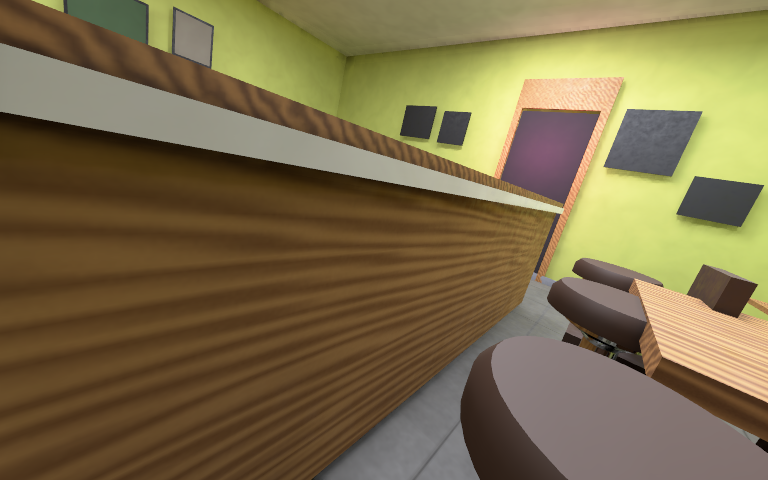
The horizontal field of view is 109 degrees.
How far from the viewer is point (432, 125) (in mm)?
4789

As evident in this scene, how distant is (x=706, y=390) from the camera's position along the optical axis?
47.8 cm

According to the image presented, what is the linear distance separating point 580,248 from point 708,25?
8.284ft

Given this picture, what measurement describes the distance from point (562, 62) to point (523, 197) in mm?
3442

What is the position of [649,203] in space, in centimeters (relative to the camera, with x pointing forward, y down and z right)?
(311.9, -41.5, 301.8)

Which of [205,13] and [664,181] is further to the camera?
[205,13]

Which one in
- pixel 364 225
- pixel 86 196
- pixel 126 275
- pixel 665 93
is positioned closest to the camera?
pixel 86 196

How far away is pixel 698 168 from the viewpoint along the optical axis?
287.0cm

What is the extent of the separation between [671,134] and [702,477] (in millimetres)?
4063

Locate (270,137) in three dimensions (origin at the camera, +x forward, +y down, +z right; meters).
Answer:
(0.376, -0.140, -0.156)

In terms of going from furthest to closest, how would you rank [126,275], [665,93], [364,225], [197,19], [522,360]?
[197,19], [665,93], [364,225], [522,360], [126,275]

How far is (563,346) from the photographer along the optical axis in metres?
0.483

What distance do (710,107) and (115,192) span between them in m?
4.593

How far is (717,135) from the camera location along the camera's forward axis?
2779 millimetres

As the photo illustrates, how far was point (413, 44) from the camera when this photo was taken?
15.908 feet

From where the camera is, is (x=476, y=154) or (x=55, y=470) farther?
(x=476, y=154)

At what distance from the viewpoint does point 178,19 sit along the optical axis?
3925 mm

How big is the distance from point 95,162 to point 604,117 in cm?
442.1

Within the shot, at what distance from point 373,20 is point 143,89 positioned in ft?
17.345

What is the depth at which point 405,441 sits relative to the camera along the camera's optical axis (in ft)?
3.585

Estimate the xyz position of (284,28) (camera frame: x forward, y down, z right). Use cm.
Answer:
(504.5, -388.8, -182.9)

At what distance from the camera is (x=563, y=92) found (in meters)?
3.534

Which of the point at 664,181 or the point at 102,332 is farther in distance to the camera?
the point at 664,181
